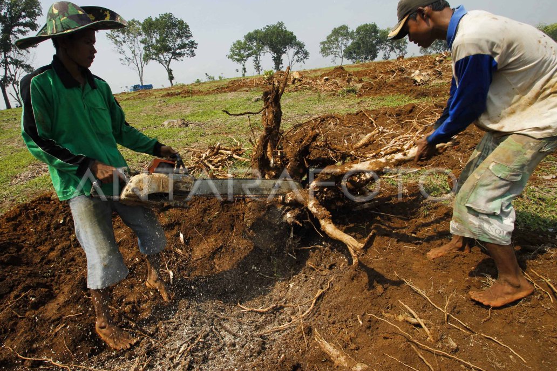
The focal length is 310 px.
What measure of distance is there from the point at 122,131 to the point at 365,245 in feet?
6.46

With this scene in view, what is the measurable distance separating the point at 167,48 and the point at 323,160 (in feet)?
126

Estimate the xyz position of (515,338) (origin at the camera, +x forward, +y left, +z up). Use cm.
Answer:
(186, -134, -87)

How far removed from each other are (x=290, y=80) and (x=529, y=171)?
518 inches

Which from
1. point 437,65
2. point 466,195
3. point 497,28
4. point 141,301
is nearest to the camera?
point 497,28

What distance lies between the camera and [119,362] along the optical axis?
1991 mm

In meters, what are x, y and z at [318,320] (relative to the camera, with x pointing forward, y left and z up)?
(2.26, -0.28, -0.96)

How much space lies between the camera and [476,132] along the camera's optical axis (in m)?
4.68

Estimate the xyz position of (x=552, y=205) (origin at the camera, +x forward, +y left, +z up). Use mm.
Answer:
(2961, -2465, -183)

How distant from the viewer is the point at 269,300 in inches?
103

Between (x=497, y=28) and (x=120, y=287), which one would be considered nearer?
(x=497, y=28)

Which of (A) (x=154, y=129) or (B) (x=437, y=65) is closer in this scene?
(A) (x=154, y=129)

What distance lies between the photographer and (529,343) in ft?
5.99

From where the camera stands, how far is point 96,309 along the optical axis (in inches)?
80.5

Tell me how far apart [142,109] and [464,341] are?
13629mm

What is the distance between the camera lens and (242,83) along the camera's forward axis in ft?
59.6

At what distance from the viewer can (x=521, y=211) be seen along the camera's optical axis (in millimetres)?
2894

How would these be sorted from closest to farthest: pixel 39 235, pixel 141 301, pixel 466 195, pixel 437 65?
1. pixel 466 195
2. pixel 141 301
3. pixel 39 235
4. pixel 437 65

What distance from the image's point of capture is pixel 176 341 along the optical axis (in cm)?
218

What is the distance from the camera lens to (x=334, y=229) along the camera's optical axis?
2.38m

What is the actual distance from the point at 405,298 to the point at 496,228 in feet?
2.40

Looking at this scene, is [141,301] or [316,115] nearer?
[141,301]

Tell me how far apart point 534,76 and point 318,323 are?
1982mm
